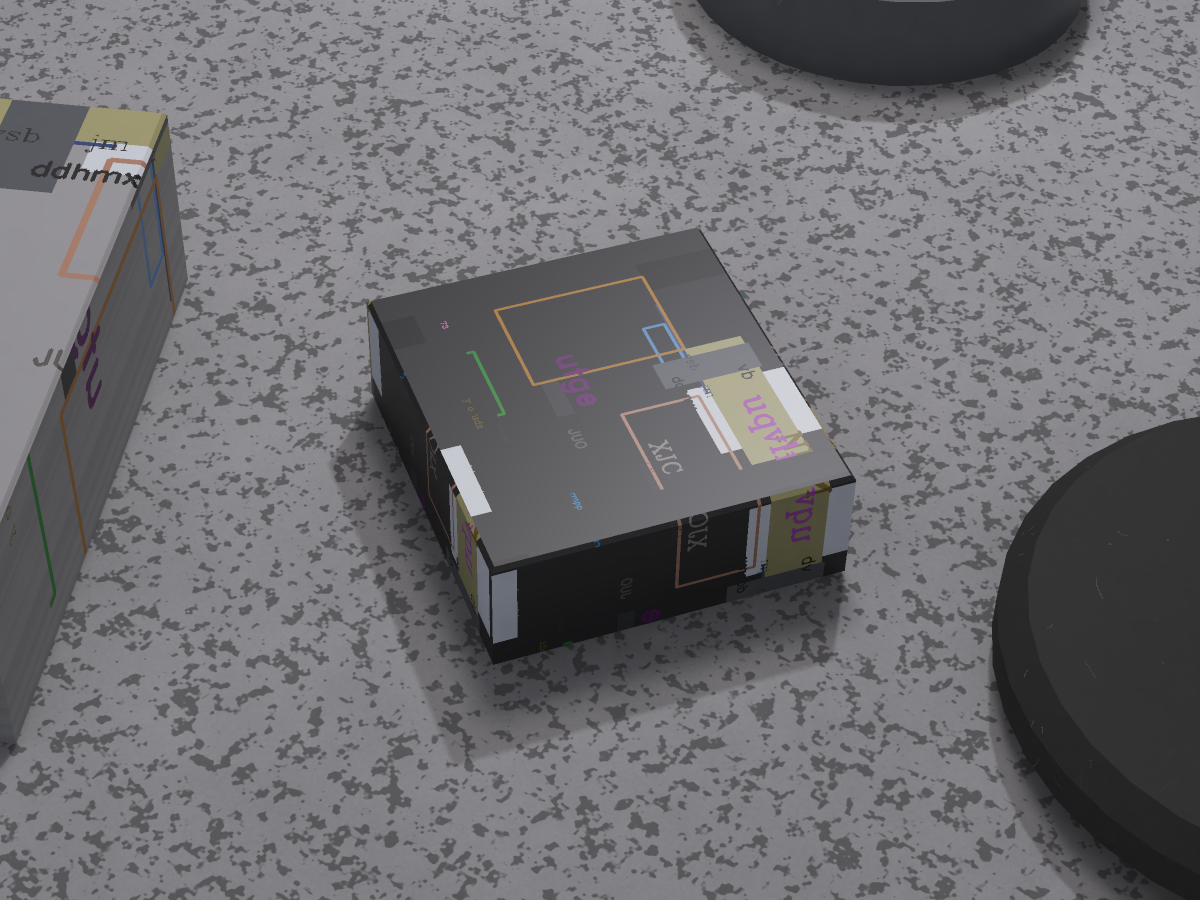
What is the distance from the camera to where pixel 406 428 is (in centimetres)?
50.0

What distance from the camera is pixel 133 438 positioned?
516 millimetres

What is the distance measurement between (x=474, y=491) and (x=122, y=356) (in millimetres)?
84

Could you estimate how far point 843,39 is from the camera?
601 mm

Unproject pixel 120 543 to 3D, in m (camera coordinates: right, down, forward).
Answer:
(-0.094, 0.018, 0.495)

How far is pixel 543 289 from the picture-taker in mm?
511

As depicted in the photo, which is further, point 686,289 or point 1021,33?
point 1021,33

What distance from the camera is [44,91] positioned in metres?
0.600

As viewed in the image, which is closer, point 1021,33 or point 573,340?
point 573,340

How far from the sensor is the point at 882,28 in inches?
23.49

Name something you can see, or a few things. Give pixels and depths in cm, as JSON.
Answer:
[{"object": "box", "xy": [606, 442], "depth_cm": 48.0}]

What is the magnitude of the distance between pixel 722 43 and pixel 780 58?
0.016m

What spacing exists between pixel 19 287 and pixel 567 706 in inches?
5.15

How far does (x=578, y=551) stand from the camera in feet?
1.511

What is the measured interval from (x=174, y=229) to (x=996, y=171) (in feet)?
0.621

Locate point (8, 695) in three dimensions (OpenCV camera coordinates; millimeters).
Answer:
(-106, 44, 451)

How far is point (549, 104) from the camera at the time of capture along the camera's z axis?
600 mm

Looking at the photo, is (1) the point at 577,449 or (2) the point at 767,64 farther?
(2) the point at 767,64
